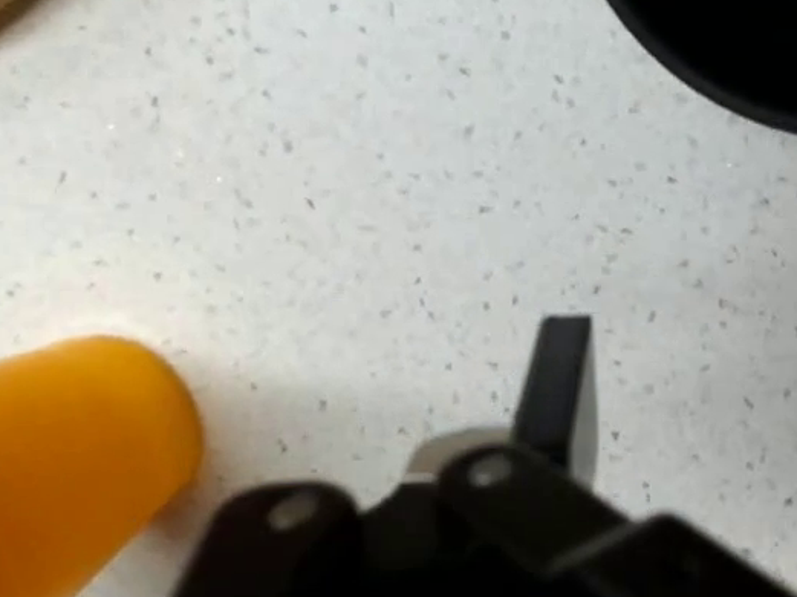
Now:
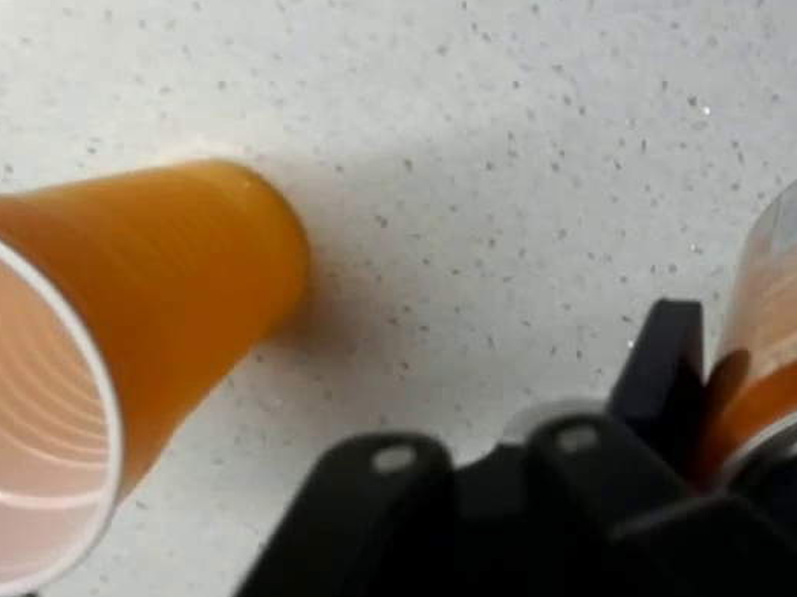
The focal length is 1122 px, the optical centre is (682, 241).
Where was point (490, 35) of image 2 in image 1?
[433, 315]
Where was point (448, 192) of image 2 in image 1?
[354, 442]
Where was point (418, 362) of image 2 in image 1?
hidden
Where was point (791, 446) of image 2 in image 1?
moved
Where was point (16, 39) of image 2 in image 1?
out of view
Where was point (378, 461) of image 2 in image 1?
on the gripper
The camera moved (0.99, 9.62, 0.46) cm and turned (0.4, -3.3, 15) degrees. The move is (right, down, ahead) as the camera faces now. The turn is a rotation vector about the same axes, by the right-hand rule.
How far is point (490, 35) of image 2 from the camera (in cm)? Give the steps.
In image 1: (433, 315)
Lens distortion: small
Corrected for the turn = (433, 315) rotated by (-0.4, 3.3, -15) degrees = (527, 375)
Shift in y = 375 - 35 = 340 px
Pixels from centre = 375 - 241 = 134 px
Depth = (focal length * move down - pixels from centre * move ahead) / shift = (1122 * 9.62 - 134 * 0.46) / 340 = (10793.64 - 61.64) / 340 = 10732 / 340 = 31.6 cm
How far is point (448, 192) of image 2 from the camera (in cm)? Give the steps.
In image 1: (354, 442)
Lens distortion: small
Corrected for the turn = (354, 442) rotated by (-0.4, 3.3, -15) degrees = (485, 516)
Shift in y = 516 - 192 = 324 px
Pixels from centre = 516 - 241 = 275 px
Depth = (focal length * move down - pixels from centre * move ahead) / shift = (1122 * 9.62 - 275 * 0.46) / 324 = (10793.64 - 126.5) / 324 = 10667.14 / 324 = 32.9 cm
